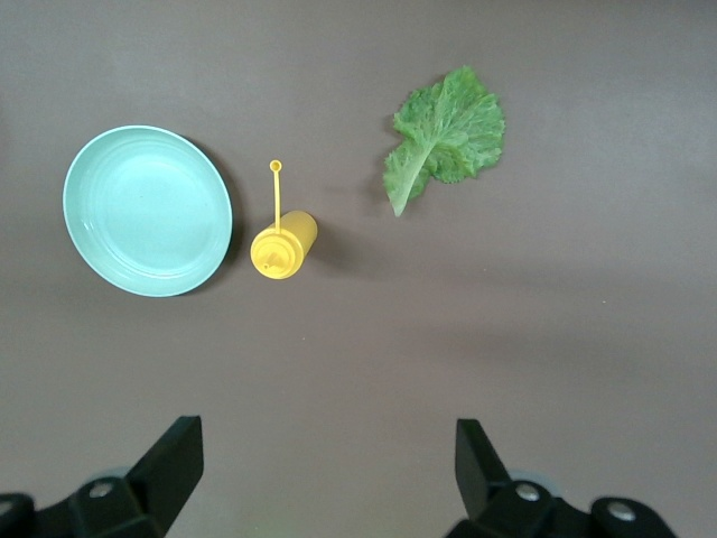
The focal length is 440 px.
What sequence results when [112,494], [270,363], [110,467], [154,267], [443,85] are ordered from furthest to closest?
[110,467], [270,363], [154,267], [443,85], [112,494]

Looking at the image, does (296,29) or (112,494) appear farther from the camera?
(296,29)

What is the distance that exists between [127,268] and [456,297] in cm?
40.7

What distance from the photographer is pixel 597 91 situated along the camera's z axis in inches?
18.80

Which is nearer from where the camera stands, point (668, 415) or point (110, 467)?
point (668, 415)

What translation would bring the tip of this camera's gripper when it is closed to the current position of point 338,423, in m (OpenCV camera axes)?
(-0.020, 0.147, 0.423)

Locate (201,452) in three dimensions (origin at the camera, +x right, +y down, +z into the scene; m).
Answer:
(-0.058, 0.065, 0.155)

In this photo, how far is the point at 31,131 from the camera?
0.507 meters

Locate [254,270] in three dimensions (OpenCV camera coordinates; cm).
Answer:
(-13.2, 0.0, 53.9)

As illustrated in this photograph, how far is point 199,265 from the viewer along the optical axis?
52.5 centimetres

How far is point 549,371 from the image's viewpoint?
559mm

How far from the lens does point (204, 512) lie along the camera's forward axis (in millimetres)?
630

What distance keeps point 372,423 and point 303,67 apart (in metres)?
0.452

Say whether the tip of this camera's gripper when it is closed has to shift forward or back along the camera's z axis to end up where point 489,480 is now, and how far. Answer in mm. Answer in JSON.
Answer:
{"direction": "back", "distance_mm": 51}

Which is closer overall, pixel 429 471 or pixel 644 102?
pixel 644 102

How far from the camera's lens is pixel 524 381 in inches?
22.20

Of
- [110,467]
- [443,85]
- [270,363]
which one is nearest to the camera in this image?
[443,85]

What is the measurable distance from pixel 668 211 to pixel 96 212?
680mm

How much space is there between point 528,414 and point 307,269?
0.349 metres

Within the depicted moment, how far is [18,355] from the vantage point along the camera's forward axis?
0.578 m

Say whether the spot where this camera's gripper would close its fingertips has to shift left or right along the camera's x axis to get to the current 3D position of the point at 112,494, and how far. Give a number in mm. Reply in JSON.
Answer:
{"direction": "left", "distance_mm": 49}

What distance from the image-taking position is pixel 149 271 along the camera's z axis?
532 mm

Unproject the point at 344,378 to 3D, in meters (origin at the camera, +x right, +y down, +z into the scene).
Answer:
(-0.022, 0.141, 0.571)

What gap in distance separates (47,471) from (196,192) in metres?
0.474

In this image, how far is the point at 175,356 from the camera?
0.571 meters

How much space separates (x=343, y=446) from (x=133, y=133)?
0.472 metres

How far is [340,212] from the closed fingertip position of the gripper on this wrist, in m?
0.378
